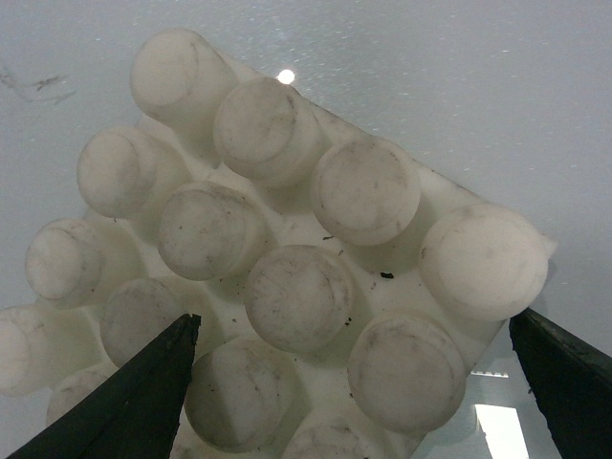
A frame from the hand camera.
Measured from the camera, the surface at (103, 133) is 4 in away.
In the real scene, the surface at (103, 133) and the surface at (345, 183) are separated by 3 in, point to point.
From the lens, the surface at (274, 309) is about 4 in away.
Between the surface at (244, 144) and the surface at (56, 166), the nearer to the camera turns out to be the surface at (244, 144).
